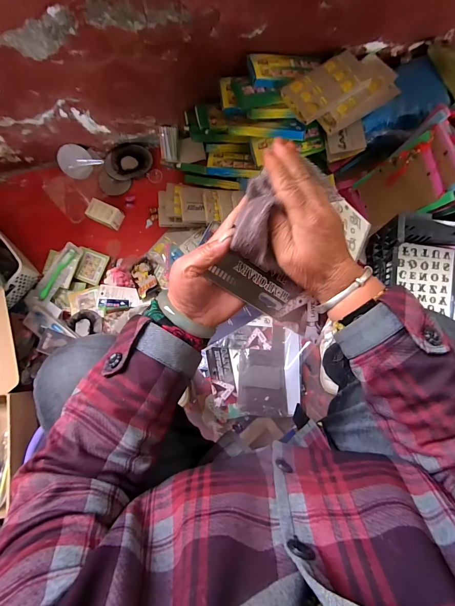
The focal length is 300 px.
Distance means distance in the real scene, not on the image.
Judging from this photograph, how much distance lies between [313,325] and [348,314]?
6.8 centimetres

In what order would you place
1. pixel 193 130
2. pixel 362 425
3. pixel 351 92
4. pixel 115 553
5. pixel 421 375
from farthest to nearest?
pixel 193 130
pixel 351 92
pixel 362 425
pixel 421 375
pixel 115 553

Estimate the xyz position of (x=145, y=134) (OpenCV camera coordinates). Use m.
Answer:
(-0.233, -0.481, 0.861)

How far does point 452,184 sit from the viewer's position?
2.047 feet

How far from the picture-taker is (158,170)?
0.872m

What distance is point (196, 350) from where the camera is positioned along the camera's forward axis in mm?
328

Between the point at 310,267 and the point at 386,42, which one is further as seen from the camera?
the point at 386,42

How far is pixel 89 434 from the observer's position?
280 millimetres

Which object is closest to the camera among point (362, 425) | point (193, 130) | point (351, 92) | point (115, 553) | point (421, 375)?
point (115, 553)

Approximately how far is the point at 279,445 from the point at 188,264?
216 millimetres

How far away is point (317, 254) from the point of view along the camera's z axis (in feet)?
0.895

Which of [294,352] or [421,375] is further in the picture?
[294,352]

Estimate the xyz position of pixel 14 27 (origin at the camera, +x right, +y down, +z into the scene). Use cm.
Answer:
(-37.7, -48.6, 53.4)

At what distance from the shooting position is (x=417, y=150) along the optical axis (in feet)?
2.139

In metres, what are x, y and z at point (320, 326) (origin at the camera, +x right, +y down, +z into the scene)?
(0.109, 0.027, 0.353)

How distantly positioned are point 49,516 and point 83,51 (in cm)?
78.0

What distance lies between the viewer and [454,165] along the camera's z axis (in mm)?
614

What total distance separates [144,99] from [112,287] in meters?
0.484

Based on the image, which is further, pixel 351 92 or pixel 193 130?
pixel 193 130

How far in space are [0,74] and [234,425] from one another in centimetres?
93.9

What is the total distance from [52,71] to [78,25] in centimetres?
12.2

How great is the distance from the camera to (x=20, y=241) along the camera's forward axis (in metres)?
0.904

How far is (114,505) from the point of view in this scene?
262 millimetres
